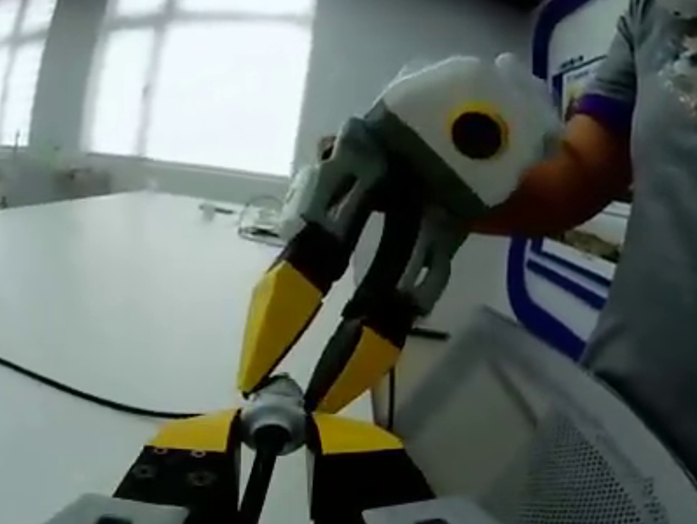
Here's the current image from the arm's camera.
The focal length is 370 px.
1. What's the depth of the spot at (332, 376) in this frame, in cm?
13.4 cm
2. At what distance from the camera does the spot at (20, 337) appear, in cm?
31.8 cm
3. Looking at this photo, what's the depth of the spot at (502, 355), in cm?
30.3 cm
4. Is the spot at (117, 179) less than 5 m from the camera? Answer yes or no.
yes
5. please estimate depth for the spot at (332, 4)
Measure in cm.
220.1 cm
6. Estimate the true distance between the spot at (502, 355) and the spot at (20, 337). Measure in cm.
53.8 cm
